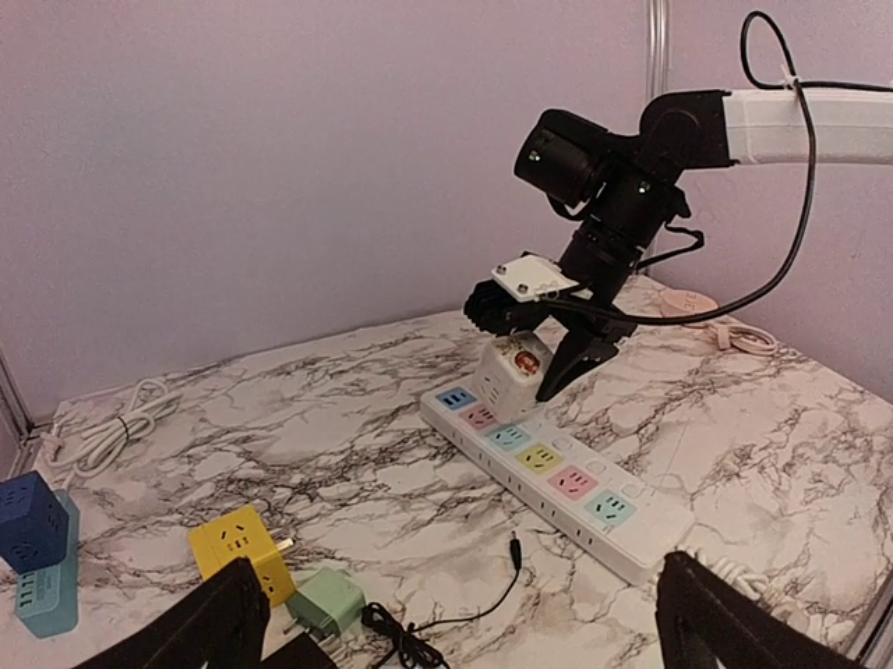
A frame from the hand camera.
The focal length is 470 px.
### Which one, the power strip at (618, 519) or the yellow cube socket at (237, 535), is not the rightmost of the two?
the yellow cube socket

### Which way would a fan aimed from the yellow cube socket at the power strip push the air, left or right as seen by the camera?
right

